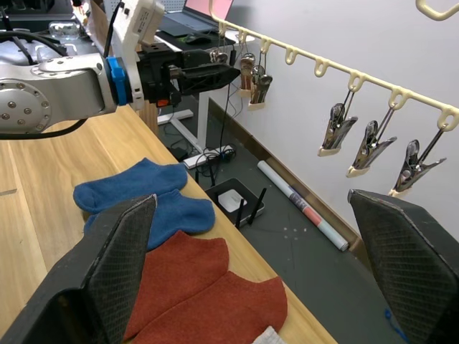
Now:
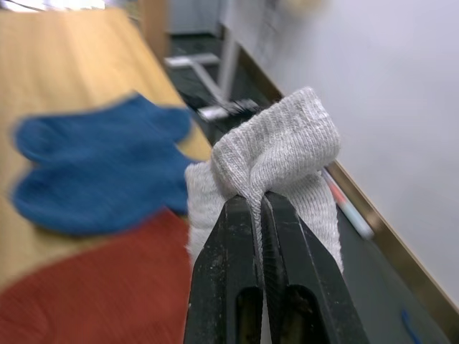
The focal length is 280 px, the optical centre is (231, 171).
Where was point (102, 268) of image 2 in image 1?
[146, 272]
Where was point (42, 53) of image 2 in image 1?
[72, 138]
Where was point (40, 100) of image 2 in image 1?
[79, 172]
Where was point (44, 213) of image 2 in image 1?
hidden
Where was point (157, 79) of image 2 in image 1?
[157, 147]
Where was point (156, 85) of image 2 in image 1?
[157, 151]
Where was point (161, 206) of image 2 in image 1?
[175, 231]
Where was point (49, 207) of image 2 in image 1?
hidden
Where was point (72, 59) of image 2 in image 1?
[93, 140]
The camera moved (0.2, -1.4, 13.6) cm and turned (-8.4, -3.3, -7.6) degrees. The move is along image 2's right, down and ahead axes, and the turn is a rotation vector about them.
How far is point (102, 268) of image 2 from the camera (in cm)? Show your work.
Same point in image 1: (146, 272)
Lens distortion: small
Corrected for the turn = (146, 272) rotated by (8.4, 3.3, 7.6) degrees = (157, 216)
Parallax in x = 157 - 102 = 55 px
Pixels from centre = 157 - 231 = -74 px
Depth = (focal length * move right - pixels from centre * move ahead) / parallax = (280 * 0.2 - (-74) * 13.6) / 55 = (56 - (-1006.4)) / 55 = 1062.4 / 55 = 19.3 cm
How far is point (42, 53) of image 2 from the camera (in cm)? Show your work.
Same point in image 1: (72, 138)
Lens distortion: too large to triangulate
Depth: about 34.1 cm
